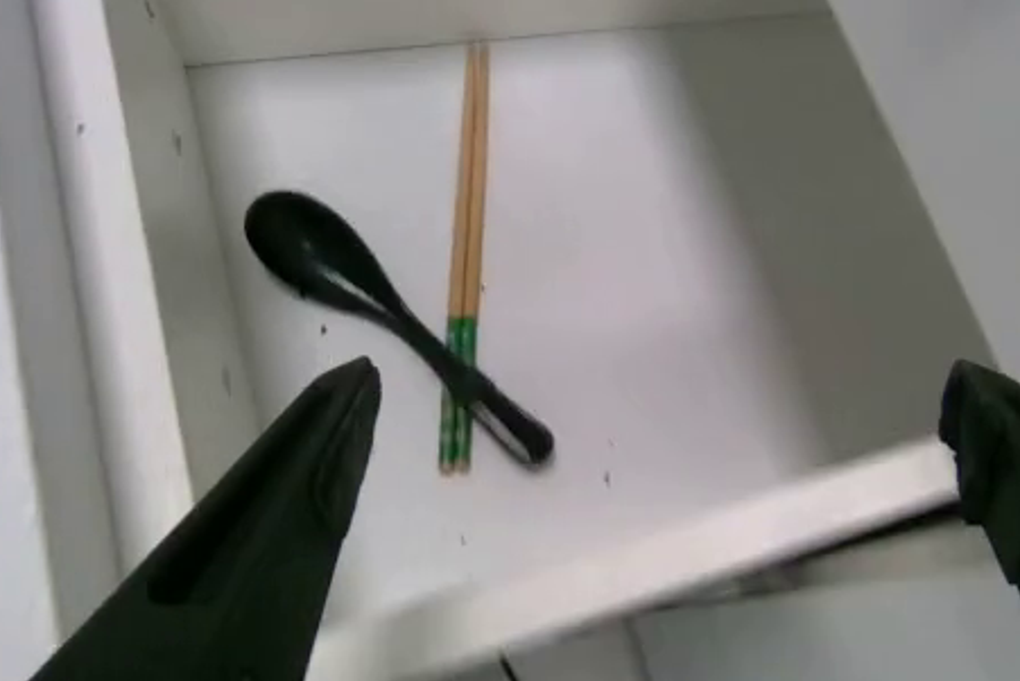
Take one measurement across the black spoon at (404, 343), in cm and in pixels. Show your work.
Actual span ≈ 17.4 cm
Endpoints: (258, 197), (524, 463)
Apparent span = √((524 − 258)² + (463 − 197)²) = 376 px
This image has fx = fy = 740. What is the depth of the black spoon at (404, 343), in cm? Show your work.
Depth = focal length × actual span / apparent span = 740 × 17.4 / 376 = 34.2 cm
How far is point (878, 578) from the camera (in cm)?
25.9
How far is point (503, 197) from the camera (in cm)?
36.7
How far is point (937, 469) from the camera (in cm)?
21.4
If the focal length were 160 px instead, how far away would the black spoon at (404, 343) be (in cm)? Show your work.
Depth = focal length × actual span / apparent span = 160 × 17.4 / 376 = 7.4 cm
